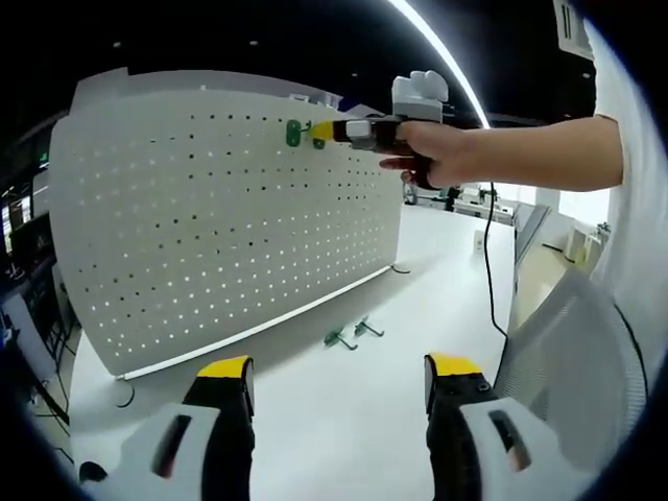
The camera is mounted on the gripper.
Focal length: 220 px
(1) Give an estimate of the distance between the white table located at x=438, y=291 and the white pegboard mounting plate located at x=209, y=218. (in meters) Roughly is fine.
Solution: Approximately 0.49 meters
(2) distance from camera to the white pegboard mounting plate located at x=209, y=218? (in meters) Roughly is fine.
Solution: Approximately 0.25 meters
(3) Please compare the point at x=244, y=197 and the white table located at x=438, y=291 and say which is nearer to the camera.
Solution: The point at x=244, y=197
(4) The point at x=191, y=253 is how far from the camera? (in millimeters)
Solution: Approximately 240 millimeters
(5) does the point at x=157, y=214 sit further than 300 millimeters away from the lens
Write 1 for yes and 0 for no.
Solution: 0
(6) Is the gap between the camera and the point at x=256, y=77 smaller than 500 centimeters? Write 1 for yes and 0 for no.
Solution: 1
